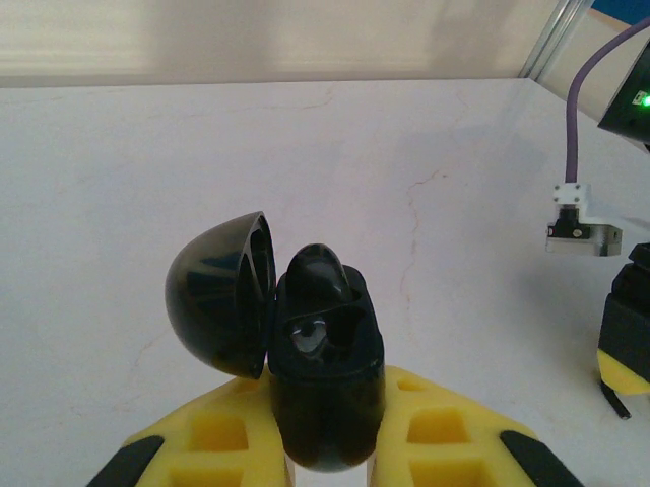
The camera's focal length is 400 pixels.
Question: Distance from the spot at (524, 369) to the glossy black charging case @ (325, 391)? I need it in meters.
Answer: 0.269 m

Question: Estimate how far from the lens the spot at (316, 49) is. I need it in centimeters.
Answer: 54.6 cm

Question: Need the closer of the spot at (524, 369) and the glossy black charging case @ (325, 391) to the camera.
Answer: the glossy black charging case @ (325, 391)

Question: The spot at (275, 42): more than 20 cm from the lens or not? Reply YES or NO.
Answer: YES

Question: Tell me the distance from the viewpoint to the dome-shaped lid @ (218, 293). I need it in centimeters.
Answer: 6.5 cm

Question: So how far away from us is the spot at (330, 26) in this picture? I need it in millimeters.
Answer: 533 mm

